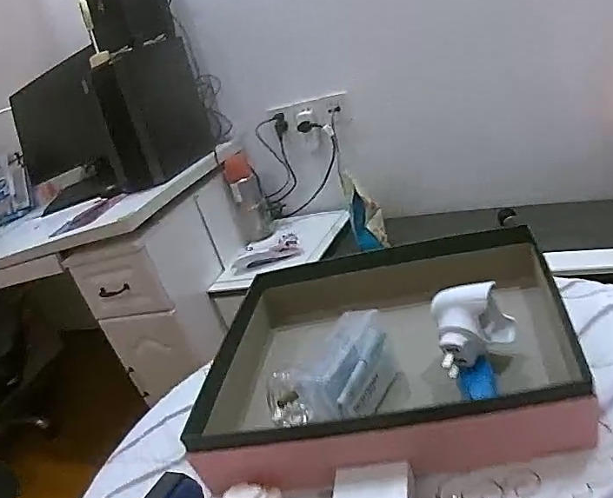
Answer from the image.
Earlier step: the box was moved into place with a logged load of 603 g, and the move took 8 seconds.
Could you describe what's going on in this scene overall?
An open shallow box with a pink outside and dark rim sits on a white patterned surface, holding a white plug-like device, a blue item and some clear plastic packaging. Behind it, a white desk with drawers holds a monitor and a black computer tower. Cables run from sockets on the pale wall.

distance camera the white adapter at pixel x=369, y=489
Roughly 1.0 ft

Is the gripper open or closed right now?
The gripper can't be made out clearly enough in this view to tell.

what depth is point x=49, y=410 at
Roughly 6.7 ft

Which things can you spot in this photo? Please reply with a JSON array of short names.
["open shallow box", "white plug-like device", "blue object", "clear plastic packaging", "monitor", "black computer tower", "desk with drawers", "wall sockets", "power cables", "bottle with an orange cap"]

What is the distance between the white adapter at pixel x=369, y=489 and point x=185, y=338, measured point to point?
Roughly 3.6 ft

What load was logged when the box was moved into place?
603 g

